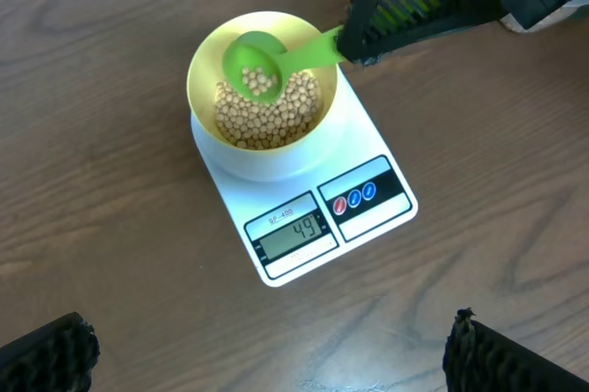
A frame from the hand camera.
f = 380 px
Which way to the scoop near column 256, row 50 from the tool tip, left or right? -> Left, that's it.
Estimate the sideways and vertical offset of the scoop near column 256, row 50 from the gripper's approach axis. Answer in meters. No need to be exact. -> Move the gripper 0.01 meters to the left and 0.06 meters up.
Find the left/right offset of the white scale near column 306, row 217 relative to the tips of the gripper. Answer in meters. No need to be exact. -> Around 0.03 meters to the right.
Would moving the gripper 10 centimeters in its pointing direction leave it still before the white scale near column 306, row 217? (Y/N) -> Y
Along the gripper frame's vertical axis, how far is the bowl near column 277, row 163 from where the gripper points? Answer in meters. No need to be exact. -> In the tool frame, the vertical correction needed to align with the bowl near column 277, row 163 is 0.03 meters down.
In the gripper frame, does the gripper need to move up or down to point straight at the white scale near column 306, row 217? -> It's down in the gripper's frame.
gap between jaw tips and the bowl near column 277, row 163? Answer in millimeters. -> roughly 223 millimeters
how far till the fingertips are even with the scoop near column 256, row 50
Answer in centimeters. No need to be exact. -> The scoop near column 256, row 50: 18 centimeters.
